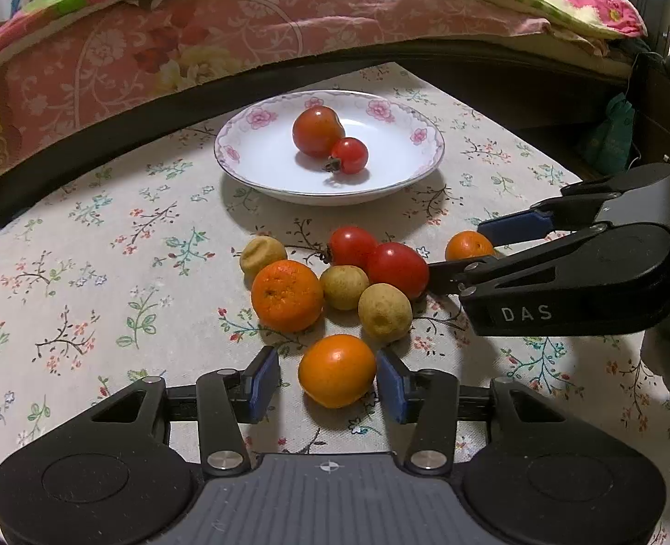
Measured from the camera, the floral tablecloth seen at (99,266) is 20 cm away.
The depth of the large tomato seen at (317,131) is 25 cm.
The depth at the pink quilt seen at (237,26) is 28 cm.
The nearer to the camera, of the white floral plate seen at (415,124) and the smooth orange seen at (337,369), is the smooth orange.
When the green bag seen at (608,133) and the cherry tomato seen at (349,154) are compared by distance to the camera, the closer is the cherry tomato.
